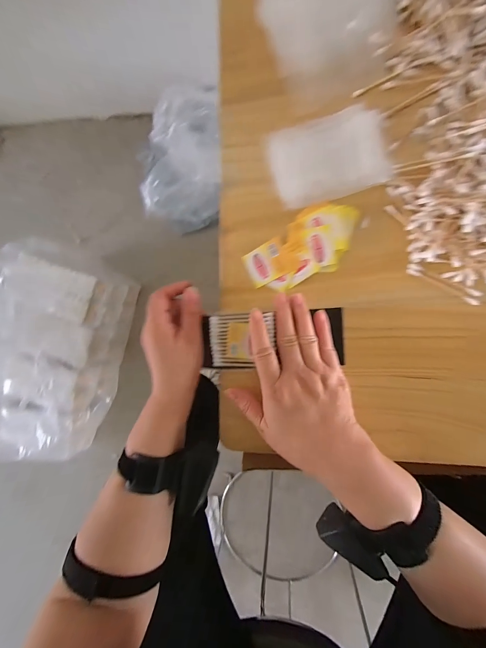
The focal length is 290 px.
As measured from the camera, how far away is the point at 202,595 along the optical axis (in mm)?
367

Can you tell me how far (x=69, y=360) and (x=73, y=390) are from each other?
78mm

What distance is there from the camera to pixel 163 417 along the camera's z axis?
0.295 metres

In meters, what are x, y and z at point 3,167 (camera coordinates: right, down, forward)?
(-0.862, -0.563, 1.028)

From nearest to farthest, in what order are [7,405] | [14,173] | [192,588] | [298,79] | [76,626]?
[76,626]
[298,79]
[192,588]
[7,405]
[14,173]

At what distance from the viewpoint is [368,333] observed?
339mm

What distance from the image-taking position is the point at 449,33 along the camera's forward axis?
0.277 metres

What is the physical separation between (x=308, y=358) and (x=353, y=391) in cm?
11.6

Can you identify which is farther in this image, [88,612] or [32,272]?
[32,272]

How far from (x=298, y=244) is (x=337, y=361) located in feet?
0.423

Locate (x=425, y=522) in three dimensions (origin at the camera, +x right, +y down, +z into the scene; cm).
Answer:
(15.7, 17.1, 24.6)

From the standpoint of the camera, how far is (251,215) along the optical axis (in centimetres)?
31.4

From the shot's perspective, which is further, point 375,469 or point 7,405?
point 7,405

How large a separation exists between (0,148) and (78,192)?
38.4 cm

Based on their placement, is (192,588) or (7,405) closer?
(192,588)

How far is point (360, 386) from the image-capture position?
1.157 ft

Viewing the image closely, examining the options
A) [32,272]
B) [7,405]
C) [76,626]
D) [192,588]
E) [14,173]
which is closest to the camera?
[76,626]

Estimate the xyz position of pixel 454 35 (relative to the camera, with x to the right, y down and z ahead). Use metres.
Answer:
(0.204, -0.278, 0.275)

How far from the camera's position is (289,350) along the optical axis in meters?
0.284

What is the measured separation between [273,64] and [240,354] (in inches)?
12.38

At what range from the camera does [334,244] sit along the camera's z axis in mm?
294

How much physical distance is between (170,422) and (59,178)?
964 mm

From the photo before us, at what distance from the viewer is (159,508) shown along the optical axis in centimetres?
29.3
